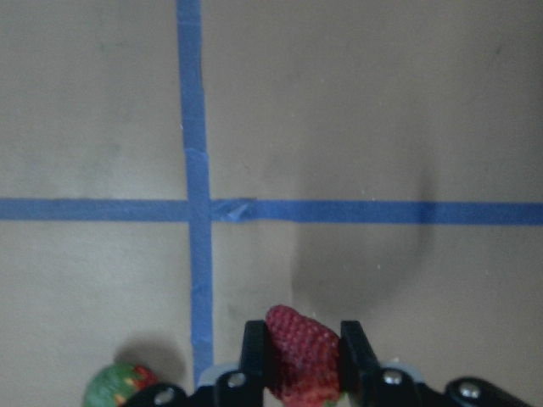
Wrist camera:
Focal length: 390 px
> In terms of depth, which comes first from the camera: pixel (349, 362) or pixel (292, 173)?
pixel (349, 362)
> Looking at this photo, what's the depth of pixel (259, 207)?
17.3 centimeters
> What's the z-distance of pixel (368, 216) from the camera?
17.2 centimeters
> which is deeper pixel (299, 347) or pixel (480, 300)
pixel (480, 300)
